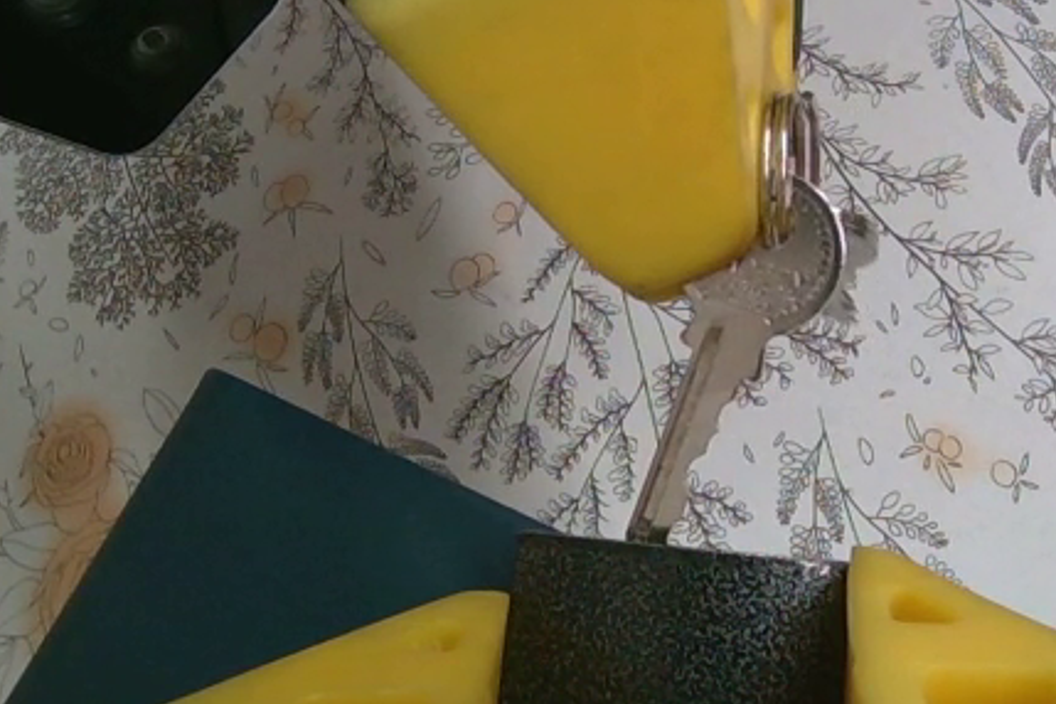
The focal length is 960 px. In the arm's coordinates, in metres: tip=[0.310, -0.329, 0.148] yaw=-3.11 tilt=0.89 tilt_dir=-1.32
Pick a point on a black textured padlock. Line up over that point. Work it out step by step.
Black textured padlock: at (675, 700)
Spot straight below the gripper: (664, 623)
Offset right in the image: about 0.004 m
Offset up in the image: about -0.006 m
Image right, in the arm's axes = (cos(yaw), sin(yaw)) = (cos(-3.11), sin(-3.11)) = (-1.000, -0.032)
Image up, in the arm's axes = (-sin(yaw), cos(yaw)) = (0.032, -1.000)
Move = offset right * image right + offset up * image up = 0.004 * (-1.000, -0.032) + (-0.006) * (0.032, -1.000) = (-0.004, 0.006) m
Goal = tip + move = (0.310, -0.329) + (-0.004, 0.006) = (0.306, -0.323) m
Length of the move = sqrt((-0.004)^2 + 0.006^2) = 0.007 m
Lined up before moving (within 0.02 m)? 0.007 < 0.02, so yes
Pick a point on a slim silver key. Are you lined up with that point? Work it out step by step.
Slim silver key: at (712, 382)
Spot straight below the gripper: (664, 623)
Offset right in the image: about 0.007 m
Offset up in the image: about 0.023 m
Image right, in the arm's axes = (cos(yaw), sin(yaw)) = (cos(-3.11), sin(-3.11)) = (-1.000, -0.032)
Image up, in the arm's axes = (-sin(yaw), cos(yaw)) = (0.032, -1.000)
Move = offset right * image right + offset up * image up = 0.007 * (-1.000, -0.032) + 0.023 * (0.032, -1.000) = (-0.006, -0.023) m
Goal = tip + move = (0.310, -0.329) + (-0.006, -0.023) = (0.304, -0.352) m
Length of the move = sqrt((-0.006)^2 + (-0.023)^2) = 0.024 m
Lined up (within 0.02 m)? 0.024 >= 0.02, so no
